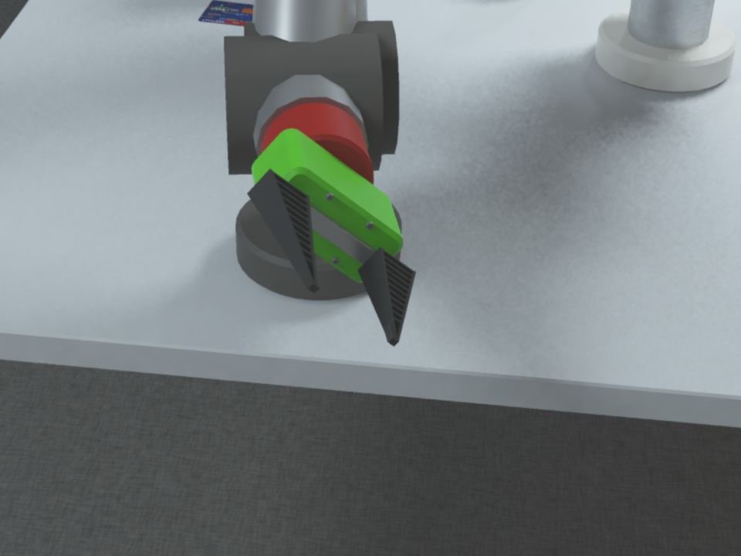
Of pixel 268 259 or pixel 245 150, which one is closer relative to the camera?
pixel 245 150

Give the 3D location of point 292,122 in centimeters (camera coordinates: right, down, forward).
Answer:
(-5.2, -10.4, 95.1)

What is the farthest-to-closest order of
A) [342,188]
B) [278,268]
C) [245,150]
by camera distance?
[278,268], [245,150], [342,188]

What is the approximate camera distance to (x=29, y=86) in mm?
1391

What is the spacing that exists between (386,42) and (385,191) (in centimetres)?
22.9

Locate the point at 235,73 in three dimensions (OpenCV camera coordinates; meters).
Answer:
(-0.095, -0.143, 0.996)

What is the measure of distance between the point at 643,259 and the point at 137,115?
0.50 m

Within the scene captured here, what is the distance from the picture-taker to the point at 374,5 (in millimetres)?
1562

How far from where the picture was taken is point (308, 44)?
1017mm

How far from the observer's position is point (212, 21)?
1.52 meters

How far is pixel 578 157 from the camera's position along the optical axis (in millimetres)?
1304

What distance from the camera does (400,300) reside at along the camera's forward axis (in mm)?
875

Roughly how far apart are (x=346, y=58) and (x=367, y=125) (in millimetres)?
50

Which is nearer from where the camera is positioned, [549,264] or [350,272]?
[350,272]

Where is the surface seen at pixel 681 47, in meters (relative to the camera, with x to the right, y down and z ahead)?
(0.309, -0.228, 1.411)

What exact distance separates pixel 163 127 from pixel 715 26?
0.57m

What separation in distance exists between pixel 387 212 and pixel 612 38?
58.8 centimetres

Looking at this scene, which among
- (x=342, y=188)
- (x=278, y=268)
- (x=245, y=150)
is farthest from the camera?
(x=278, y=268)

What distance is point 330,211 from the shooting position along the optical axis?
89.1 centimetres

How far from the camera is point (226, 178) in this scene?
4.132 ft

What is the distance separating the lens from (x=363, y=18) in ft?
3.50

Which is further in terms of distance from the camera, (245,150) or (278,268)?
(278,268)

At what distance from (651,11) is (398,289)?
25.14 inches
